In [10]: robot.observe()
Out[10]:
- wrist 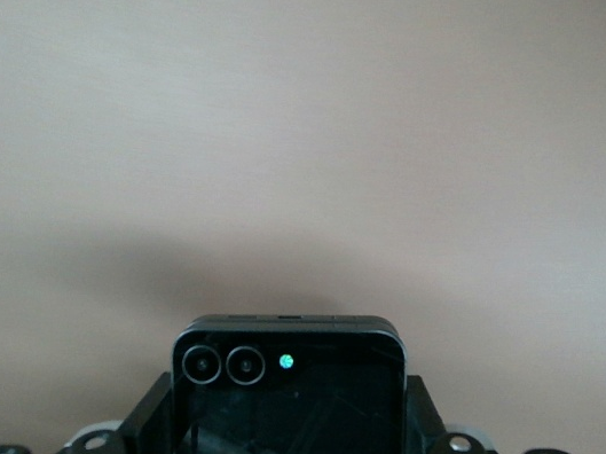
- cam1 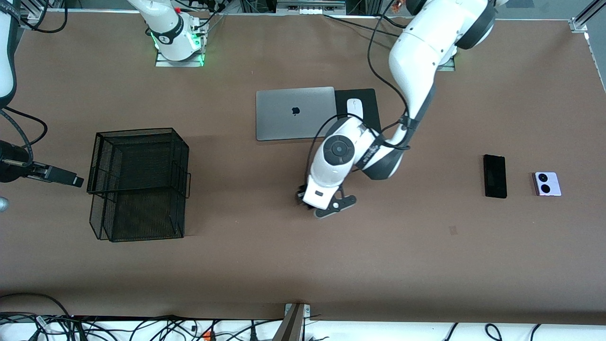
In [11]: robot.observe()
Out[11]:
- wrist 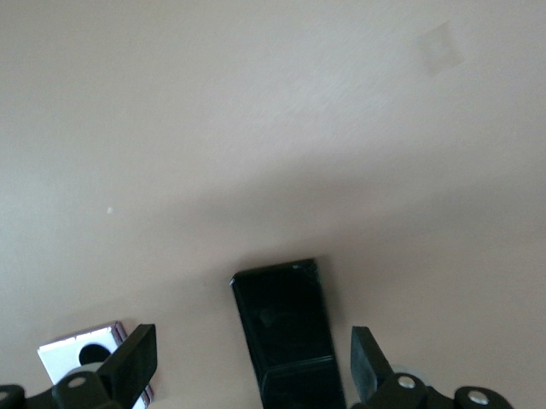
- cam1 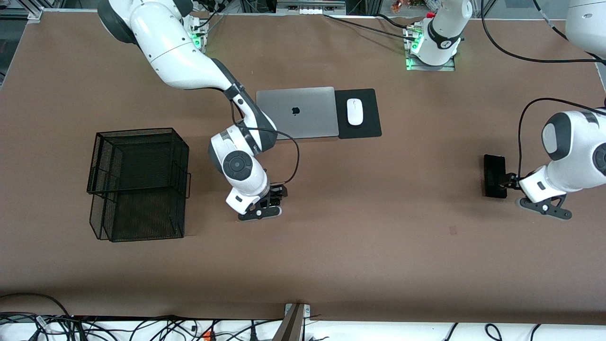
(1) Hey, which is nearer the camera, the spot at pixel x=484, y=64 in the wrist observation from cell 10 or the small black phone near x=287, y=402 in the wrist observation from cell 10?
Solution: small black phone near x=287, y=402 in the wrist observation from cell 10
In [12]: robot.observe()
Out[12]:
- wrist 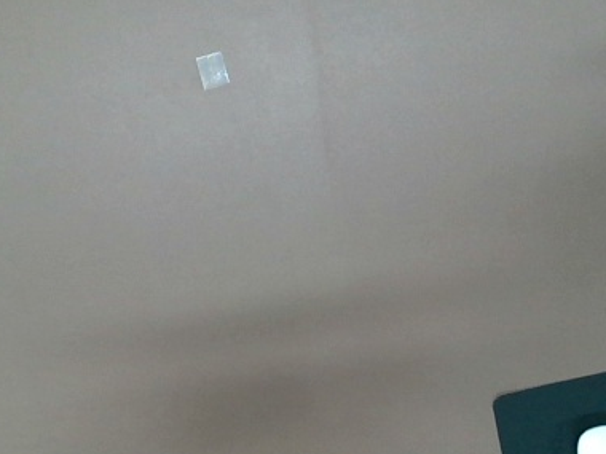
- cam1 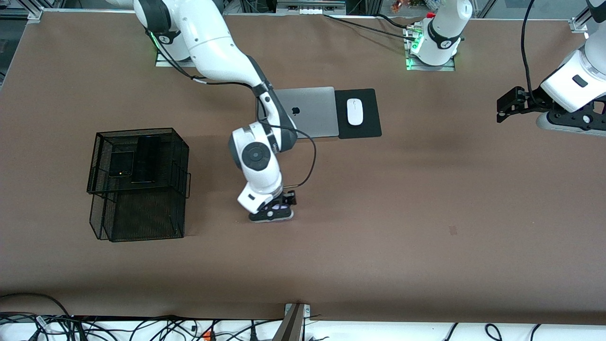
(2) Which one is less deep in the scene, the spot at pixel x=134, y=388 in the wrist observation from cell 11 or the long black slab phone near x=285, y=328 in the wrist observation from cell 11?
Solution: spot at pixel x=134, y=388 in the wrist observation from cell 11
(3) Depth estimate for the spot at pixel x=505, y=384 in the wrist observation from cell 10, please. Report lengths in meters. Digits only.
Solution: 0.249
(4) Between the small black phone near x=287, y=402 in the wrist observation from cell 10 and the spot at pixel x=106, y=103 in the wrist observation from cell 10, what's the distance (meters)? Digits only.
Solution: 0.156
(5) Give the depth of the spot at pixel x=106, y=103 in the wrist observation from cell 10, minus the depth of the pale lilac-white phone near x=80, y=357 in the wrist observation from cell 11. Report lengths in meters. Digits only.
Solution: -0.082
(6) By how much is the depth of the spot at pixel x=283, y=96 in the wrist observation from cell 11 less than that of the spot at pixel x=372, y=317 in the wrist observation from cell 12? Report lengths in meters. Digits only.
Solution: 0.347
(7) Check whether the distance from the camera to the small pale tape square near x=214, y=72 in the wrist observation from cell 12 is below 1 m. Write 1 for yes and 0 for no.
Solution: 1
